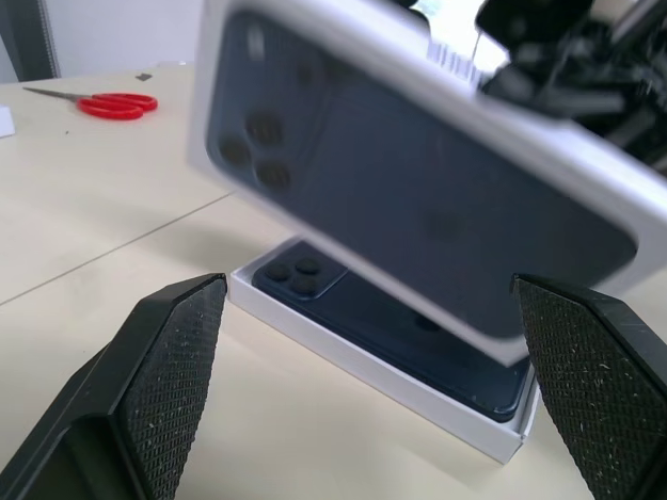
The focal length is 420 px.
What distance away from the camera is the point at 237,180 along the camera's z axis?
6.81 inches

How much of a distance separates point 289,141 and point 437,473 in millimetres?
152

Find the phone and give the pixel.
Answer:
(391,323)

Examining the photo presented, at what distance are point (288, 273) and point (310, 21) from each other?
0.135 metres

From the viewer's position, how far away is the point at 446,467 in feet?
0.599

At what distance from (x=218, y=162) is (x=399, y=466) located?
0.151m

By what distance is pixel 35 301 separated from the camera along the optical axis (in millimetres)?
223

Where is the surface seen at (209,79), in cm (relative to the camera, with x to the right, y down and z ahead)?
(-4.5, -6.2, 15.2)

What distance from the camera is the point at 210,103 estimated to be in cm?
15.7

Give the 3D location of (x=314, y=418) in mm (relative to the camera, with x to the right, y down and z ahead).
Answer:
(-9, 78, 192)

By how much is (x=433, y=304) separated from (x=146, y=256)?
0.619ft

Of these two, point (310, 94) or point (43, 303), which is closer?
point (310, 94)

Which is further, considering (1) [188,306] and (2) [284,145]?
(2) [284,145]

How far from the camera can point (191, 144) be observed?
172 millimetres

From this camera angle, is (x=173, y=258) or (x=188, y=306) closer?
(x=188, y=306)

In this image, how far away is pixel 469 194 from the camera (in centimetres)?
13.5

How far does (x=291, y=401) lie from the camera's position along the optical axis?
19.7 centimetres

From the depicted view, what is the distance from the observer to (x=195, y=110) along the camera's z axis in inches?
6.38
